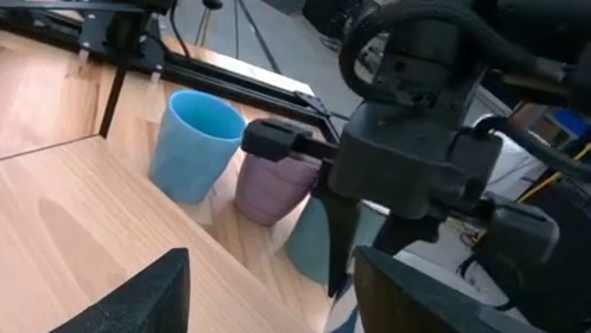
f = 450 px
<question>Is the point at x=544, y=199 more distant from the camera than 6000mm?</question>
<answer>no</answer>
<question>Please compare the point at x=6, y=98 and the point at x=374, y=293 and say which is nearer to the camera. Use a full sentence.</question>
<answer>Checking the point at x=6, y=98 against the point at x=374, y=293, the one with less depth is the point at x=374, y=293.</answer>
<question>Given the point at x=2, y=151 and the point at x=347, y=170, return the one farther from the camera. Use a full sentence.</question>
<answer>Measured from the camera, the farther of the point at x=2, y=151 and the point at x=347, y=170 is the point at x=2, y=151.</answer>
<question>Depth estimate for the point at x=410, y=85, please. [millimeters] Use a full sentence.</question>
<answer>From the lens, the point at x=410, y=85 is about 262mm away.</answer>
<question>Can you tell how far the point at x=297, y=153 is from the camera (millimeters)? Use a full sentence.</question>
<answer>Seen from the camera, the point at x=297, y=153 lies at a depth of 317mm.</answer>
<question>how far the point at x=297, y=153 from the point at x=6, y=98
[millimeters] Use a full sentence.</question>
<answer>Measured point to point, the point at x=297, y=153 and the point at x=6, y=98 are 375mm apart.</answer>
